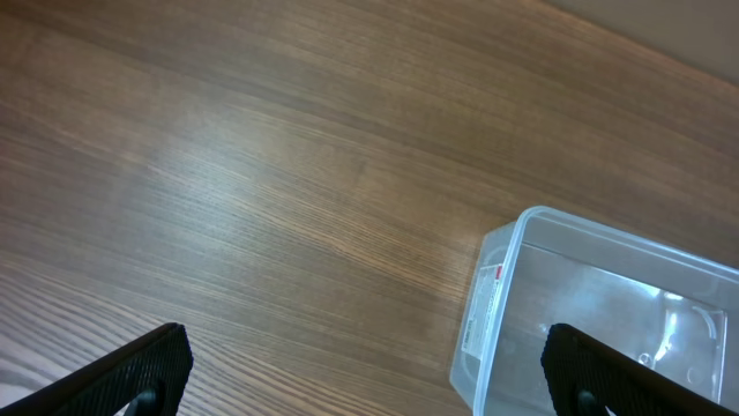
From where this photo was taken, how far away is the spot at <373, 316>? A rough figure will do.
Answer:
372 millimeters.
Determine whether the spot at <553, 236> is positioned at a distance of less than 900 millimeters from the camera.
Answer:
Yep.
Of the two, the spot at <413, 198> and the spot at <599, 31>, which one is farther back?
Answer:
The spot at <599, 31>.
Measure how much further back the spot at <622, 162> is relative to the spot at <174, 187>. A rough figure will do.
Answer:
64 millimeters.
depth of the spot at <685, 56>
A rough figure will do.
Answer:
476 millimeters.
Between the spot at <685, 56> and the spot at <373, 316>, what's the distance? A rough figure will do.
Answer:
513 millimeters.
